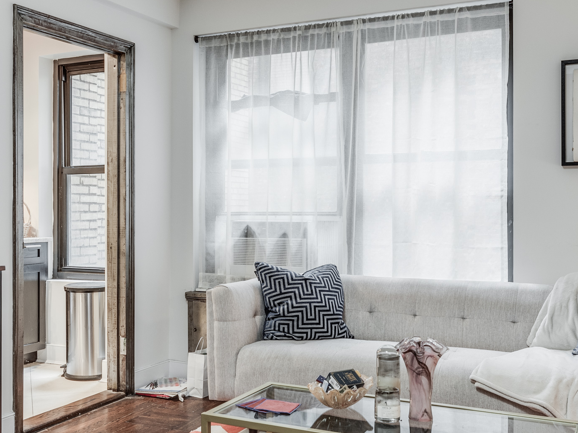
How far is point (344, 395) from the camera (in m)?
2.680
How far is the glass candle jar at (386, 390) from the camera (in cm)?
256.8
